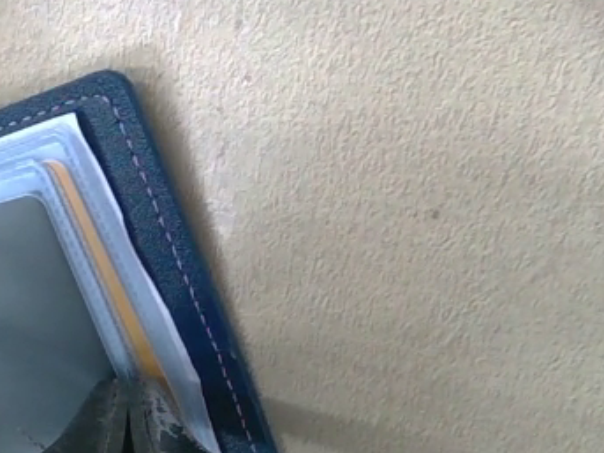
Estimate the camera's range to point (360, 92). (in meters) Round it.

0.13 meters.

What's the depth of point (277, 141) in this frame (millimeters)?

131 millimeters.

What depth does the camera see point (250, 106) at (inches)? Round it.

5 inches.

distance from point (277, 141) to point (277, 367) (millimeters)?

43 millimeters.

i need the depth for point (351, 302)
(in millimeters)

139 millimeters.

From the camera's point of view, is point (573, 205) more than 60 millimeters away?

Yep.

